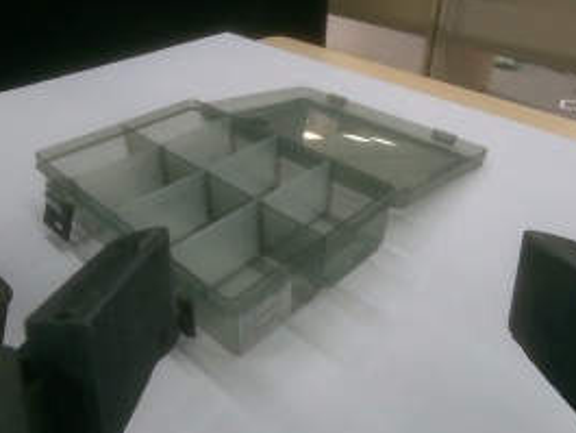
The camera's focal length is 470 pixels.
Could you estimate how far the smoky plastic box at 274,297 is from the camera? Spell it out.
Twenty-three centimetres
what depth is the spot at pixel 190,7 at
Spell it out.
Ninety-nine centimetres
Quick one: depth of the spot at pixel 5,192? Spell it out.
Thirty-five centimetres
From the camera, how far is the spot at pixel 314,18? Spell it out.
One hundred thirty centimetres
